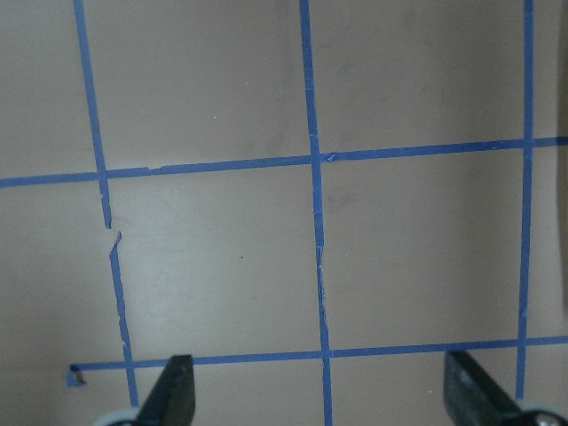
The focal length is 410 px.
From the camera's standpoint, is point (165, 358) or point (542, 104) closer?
point (542, 104)

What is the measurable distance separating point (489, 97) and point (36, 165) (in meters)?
0.517

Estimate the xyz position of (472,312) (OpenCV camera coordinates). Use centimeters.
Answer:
(22.1, 12.4, 49.4)

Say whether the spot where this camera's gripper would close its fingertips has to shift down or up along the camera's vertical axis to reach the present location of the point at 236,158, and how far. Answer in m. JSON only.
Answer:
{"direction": "up", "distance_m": 0.119}

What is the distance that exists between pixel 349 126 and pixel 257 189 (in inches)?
4.93

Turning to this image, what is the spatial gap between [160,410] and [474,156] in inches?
17.45

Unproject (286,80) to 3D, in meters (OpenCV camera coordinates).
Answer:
(-0.003, -0.143, 0.451)

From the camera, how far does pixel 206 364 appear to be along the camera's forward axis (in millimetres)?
511

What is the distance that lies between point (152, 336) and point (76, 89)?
0.303 m

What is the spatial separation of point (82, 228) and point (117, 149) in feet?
0.341

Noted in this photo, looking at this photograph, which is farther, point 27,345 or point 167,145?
point 27,345

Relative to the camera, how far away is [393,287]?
49.0 cm

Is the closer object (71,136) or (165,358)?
(71,136)

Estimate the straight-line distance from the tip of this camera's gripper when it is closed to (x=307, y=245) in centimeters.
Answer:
32.4

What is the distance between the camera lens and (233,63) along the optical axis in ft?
1.473

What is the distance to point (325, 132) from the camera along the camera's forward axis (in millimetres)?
460

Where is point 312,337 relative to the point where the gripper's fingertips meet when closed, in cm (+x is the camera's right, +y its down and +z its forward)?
(1.8, 9.6, 34.3)

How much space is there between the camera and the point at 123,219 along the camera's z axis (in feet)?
1.577

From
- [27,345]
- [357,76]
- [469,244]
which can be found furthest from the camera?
[27,345]

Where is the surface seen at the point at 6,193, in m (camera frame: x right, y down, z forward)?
(-0.331, -0.019, 0.478)

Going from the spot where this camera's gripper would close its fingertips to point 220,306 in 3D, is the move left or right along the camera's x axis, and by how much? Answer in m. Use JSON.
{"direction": "left", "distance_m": 0.094}

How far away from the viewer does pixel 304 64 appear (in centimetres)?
44.8

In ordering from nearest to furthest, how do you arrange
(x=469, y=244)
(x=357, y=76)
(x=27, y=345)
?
(x=357, y=76), (x=469, y=244), (x=27, y=345)

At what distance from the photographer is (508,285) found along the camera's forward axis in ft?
1.599

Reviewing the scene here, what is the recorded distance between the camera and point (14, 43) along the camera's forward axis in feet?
1.472

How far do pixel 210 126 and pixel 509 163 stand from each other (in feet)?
1.116

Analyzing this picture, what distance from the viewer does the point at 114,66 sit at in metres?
0.451
